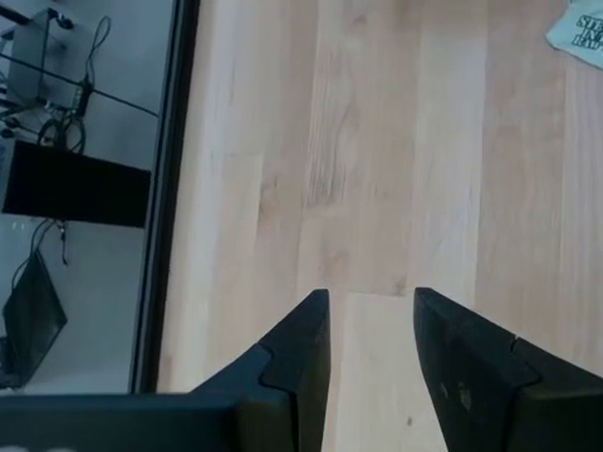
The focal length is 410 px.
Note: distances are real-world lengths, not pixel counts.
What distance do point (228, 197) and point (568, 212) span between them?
28.2 cm

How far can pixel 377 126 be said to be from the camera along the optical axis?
312 millimetres

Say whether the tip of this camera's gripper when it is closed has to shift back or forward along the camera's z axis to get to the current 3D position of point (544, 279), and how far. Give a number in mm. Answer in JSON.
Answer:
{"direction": "forward", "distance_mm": 124}

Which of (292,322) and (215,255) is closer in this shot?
(292,322)

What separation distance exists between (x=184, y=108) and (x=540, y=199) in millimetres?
358

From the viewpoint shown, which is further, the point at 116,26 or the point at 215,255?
the point at 116,26

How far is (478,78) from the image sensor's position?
0.890 feet

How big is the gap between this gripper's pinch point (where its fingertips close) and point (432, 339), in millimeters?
23

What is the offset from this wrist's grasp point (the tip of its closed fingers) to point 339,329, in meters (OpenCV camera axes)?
(0.011, 0.059, 0.199)

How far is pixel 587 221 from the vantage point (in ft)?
0.733

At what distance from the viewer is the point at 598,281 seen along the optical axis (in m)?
0.216

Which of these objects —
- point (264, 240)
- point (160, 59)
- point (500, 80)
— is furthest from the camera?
point (160, 59)

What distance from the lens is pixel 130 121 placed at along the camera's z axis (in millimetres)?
2205

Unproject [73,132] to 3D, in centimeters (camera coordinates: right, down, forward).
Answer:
(-136.6, -56.2, 253.9)

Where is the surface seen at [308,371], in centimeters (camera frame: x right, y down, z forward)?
(0.1, 2.4, 6.8)

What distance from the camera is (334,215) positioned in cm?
32.3

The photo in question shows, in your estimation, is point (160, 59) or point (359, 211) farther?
point (160, 59)

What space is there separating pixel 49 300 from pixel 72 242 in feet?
1.176

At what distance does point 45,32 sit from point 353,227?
10.923 feet

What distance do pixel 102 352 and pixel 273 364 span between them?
2.222m

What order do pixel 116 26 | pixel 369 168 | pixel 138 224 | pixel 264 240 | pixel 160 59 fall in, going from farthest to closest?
pixel 116 26, pixel 160 59, pixel 138 224, pixel 264 240, pixel 369 168

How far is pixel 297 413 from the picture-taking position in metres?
0.060

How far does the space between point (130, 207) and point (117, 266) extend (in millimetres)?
504

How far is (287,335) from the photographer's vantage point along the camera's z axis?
0.077 meters

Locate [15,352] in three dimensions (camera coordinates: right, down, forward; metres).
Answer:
(-1.666, 0.739, 2.474)

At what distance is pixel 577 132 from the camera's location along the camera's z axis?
0.762 ft

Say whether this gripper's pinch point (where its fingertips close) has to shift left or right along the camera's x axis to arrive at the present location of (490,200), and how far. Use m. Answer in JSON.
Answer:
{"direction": "right", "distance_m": 0.105}
